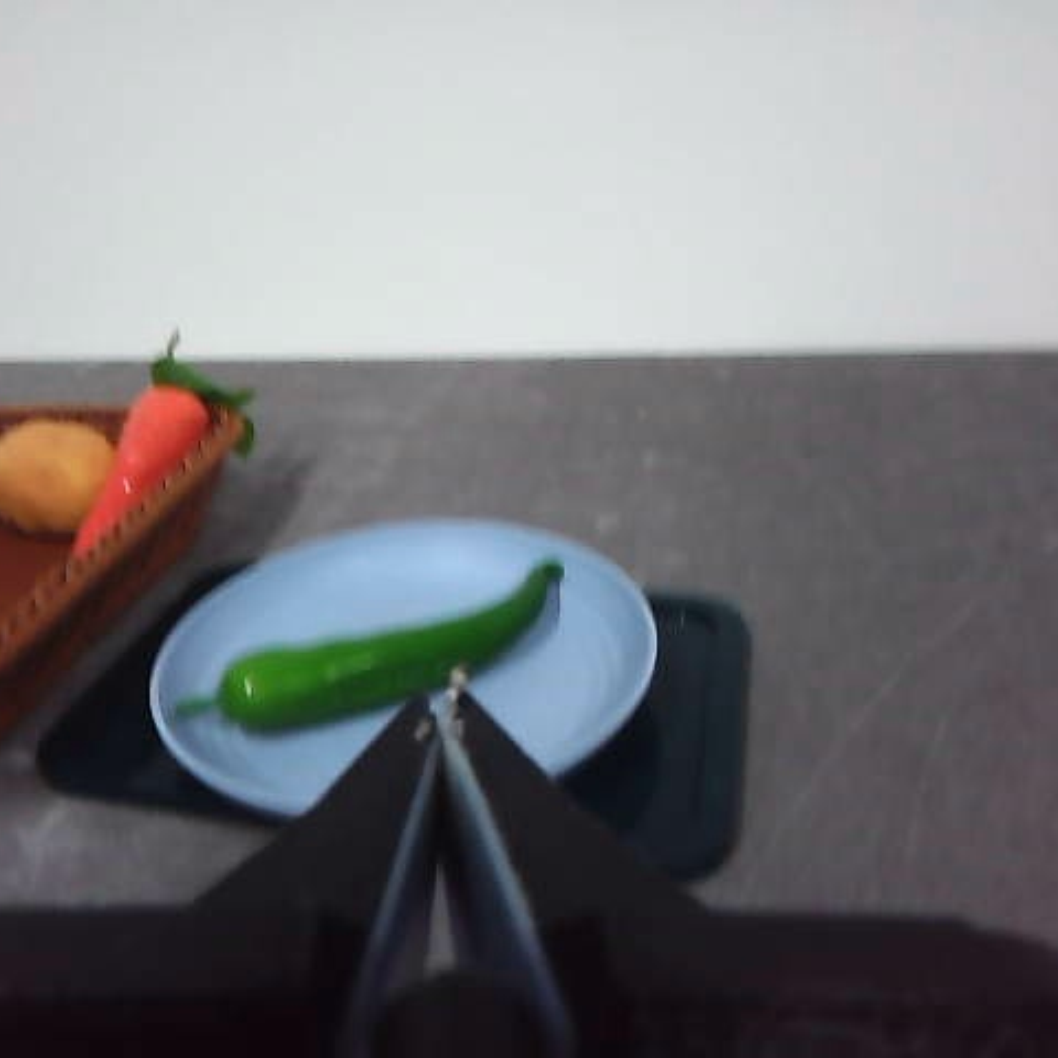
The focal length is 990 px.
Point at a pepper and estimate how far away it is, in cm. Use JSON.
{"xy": [382, 664], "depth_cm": 37.5}
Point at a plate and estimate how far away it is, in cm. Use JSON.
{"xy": [600, 640], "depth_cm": 40.3}
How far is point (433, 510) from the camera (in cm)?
55.3
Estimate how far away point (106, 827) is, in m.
0.36
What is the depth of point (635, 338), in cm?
74.1
